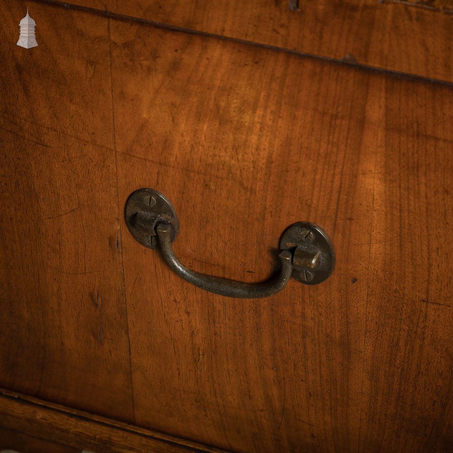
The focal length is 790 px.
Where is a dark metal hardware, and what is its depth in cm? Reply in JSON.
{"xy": [293, 253], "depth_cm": 42.8}
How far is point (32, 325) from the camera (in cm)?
53.1
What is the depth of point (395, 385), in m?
0.449
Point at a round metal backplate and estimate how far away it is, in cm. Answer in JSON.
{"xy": [149, 216], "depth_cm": 45.4}
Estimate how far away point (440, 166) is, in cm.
39.8
